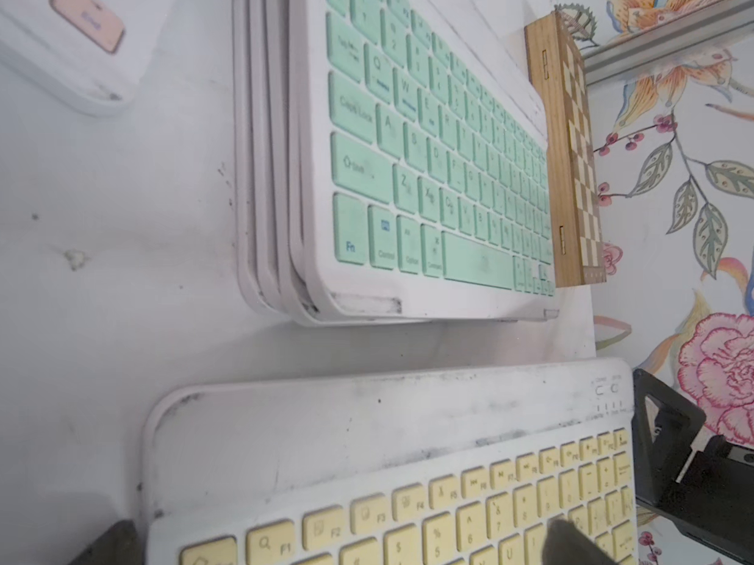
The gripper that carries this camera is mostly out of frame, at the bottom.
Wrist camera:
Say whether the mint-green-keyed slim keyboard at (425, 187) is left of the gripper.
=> no
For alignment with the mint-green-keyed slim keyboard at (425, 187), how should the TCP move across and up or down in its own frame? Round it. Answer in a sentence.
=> Aligning the claw with the mint-green-keyed slim keyboard at (425, 187) in gripper coordinates takes 1 in right and 2 in up.
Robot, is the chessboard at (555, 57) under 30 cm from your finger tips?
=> no
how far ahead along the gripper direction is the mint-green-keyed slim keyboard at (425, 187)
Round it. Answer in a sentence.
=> Ignoring sideways offset, the mint-green-keyed slim keyboard at (425, 187) is ahead of the fingertips along the gripper's axis by 4 in.
